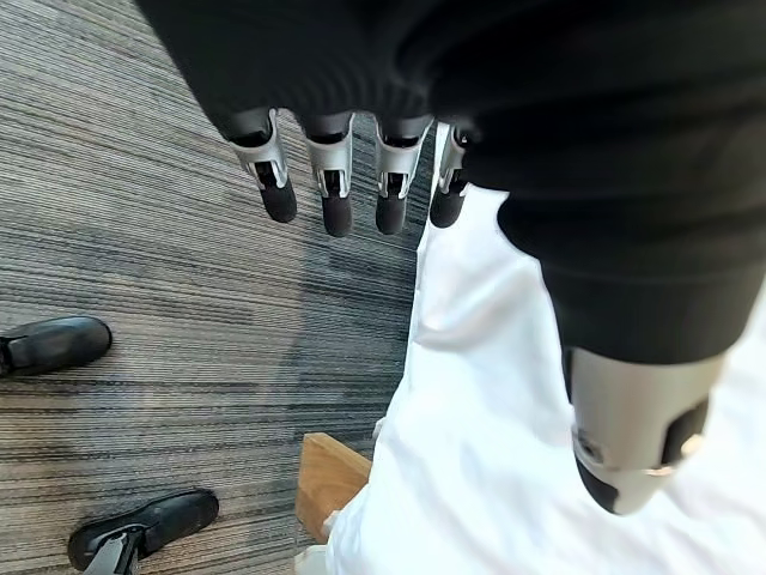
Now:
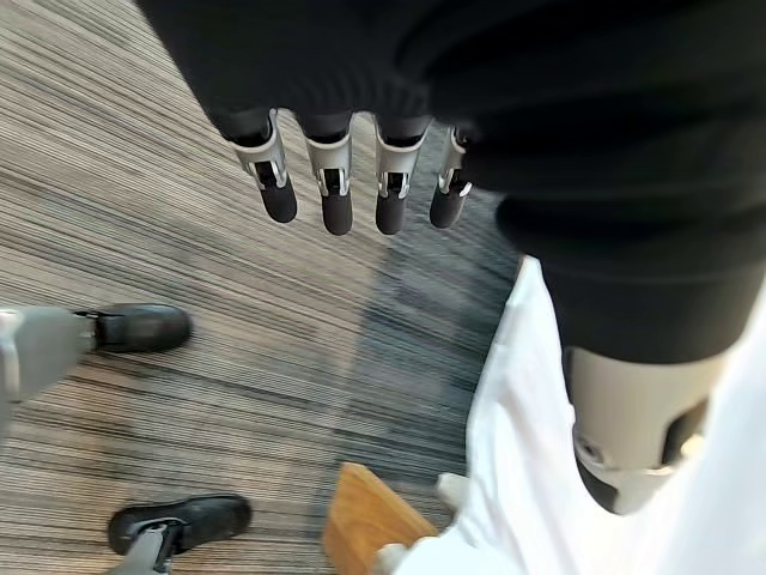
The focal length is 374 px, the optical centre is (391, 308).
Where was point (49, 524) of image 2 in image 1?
[5, 559]
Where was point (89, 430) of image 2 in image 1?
[24, 459]
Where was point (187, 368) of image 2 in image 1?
[116, 376]
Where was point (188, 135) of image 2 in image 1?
[65, 132]
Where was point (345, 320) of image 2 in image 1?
[280, 297]
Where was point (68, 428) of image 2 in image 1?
[1, 461]
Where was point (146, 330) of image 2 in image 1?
[59, 346]
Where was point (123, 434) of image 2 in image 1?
[63, 455]
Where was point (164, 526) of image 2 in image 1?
[124, 534]
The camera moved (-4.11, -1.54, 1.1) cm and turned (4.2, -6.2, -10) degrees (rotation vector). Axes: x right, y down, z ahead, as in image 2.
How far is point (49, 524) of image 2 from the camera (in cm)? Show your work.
Match in image 1: (5, 559)
Lens distortion: too large to triangulate
Depth by eye ≈ 48.4 cm
